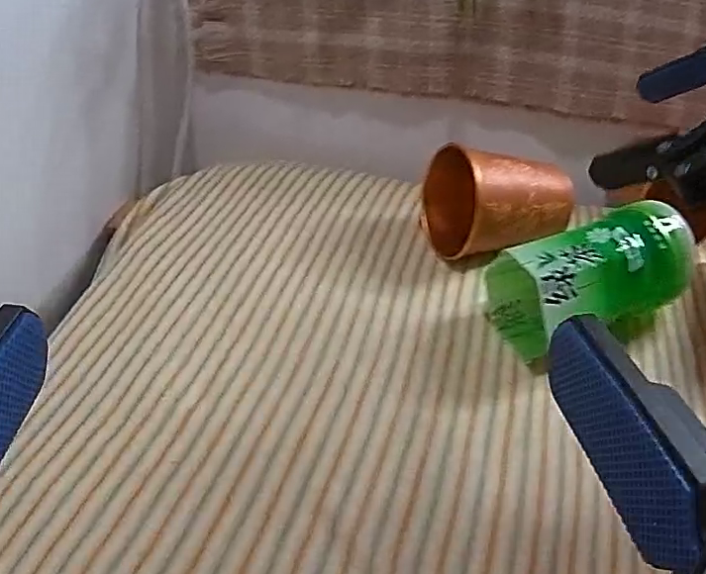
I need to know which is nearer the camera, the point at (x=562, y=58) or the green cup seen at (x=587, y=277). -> the green cup seen at (x=587, y=277)
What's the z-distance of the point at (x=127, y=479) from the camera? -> approximately 0.246 metres
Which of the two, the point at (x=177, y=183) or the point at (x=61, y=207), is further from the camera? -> the point at (x=177, y=183)
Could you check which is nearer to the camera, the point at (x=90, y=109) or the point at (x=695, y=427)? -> the point at (x=695, y=427)
